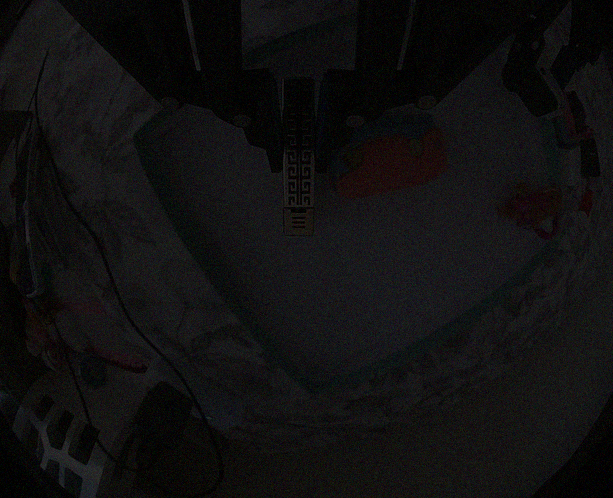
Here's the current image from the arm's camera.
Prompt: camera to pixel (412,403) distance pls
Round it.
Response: Approx. 9 inches.

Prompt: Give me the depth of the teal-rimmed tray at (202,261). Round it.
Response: Approx. 5 inches.

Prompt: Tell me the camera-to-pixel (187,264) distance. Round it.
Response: Approx. 6 inches.

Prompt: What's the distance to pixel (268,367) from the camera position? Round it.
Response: Approx. 7 inches.

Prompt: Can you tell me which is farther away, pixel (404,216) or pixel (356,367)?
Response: Pixel (356,367).

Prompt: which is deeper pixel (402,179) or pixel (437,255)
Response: Pixel (437,255).

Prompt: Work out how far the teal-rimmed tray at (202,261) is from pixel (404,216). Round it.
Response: Approx. 5 inches.

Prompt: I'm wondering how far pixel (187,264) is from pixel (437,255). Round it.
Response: Approx. 7 inches.

